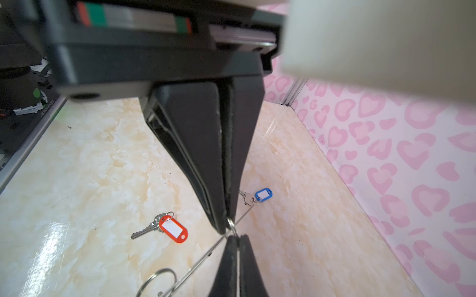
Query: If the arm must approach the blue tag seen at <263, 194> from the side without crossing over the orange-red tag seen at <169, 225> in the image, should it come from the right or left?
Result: right
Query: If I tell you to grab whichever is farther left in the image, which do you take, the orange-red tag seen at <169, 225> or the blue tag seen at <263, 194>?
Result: the orange-red tag
